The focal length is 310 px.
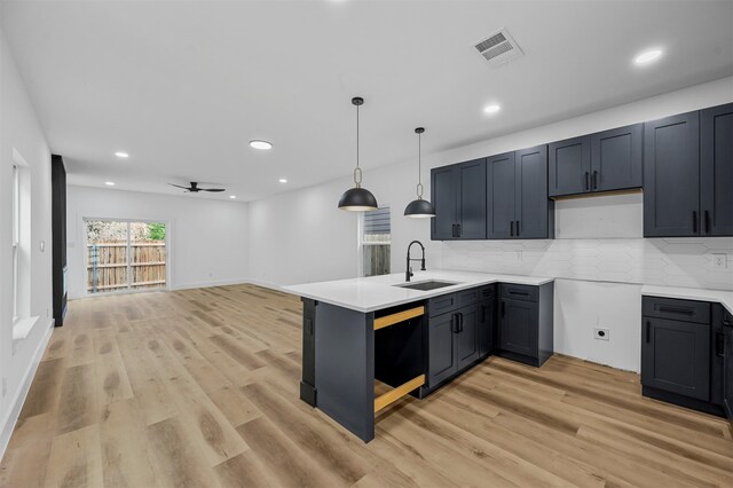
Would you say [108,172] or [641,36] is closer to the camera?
[641,36]

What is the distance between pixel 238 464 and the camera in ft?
6.22

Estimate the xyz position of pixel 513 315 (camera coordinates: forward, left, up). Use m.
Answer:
(3.46, -1.66, -0.81)

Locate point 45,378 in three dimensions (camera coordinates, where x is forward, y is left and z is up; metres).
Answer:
(3.08, 3.21, -1.35)

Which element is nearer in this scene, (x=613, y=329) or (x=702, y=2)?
(x=702, y=2)

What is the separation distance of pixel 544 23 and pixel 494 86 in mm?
797

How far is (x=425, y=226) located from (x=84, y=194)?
26.8 feet

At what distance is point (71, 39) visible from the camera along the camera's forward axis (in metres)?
2.15

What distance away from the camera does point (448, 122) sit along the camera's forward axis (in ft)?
11.9

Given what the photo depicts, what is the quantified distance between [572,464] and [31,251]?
519 centimetres

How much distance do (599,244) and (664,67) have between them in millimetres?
1712

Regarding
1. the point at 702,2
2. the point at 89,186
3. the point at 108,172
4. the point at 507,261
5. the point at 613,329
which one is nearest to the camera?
the point at 702,2

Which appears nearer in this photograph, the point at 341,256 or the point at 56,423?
the point at 56,423

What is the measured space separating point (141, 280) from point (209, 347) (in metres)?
6.14

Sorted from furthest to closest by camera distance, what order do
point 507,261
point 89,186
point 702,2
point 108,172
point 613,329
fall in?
1. point 89,186
2. point 108,172
3. point 507,261
4. point 613,329
5. point 702,2

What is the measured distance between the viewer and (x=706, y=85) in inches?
109

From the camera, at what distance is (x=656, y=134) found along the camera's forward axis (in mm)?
2779

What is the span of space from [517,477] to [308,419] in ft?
4.76

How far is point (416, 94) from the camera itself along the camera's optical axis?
2.95 meters

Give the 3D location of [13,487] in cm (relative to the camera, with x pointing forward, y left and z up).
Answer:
(171, 196, -135)

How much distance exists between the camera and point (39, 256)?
3.68 metres

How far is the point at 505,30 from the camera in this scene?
6.78 ft

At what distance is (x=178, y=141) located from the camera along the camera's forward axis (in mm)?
4273
